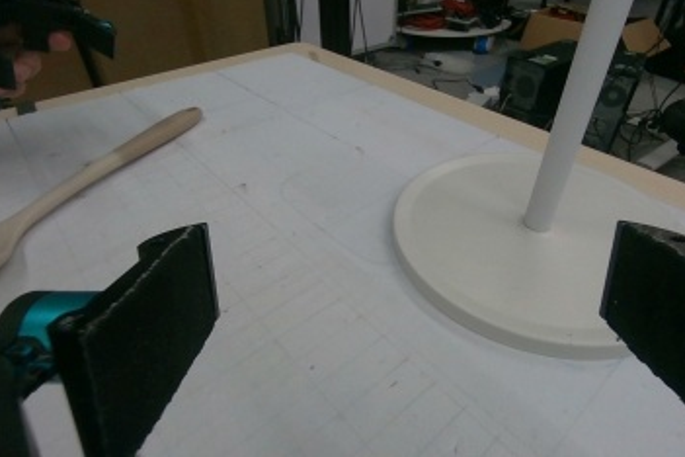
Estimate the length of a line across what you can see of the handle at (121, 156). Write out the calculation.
Real span ~ 20.1 cm
Endpoints: (19, 221), (198, 109)
Apparent span = sqrt((198 - 19)**2 + (221 - 109)**2) = 211 px
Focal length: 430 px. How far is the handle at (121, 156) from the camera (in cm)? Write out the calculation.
Distance from the camera = focal length * real span / apparent span = 430 * 20.1 / 211 = 41.0 cm
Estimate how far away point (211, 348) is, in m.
0.23
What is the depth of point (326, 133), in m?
0.44
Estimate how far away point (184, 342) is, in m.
0.08
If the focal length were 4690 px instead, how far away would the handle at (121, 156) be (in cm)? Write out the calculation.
Distance from the camera = focal length * real span / apparent span = 4690 * 20.1 / 211 = 446.8 cm
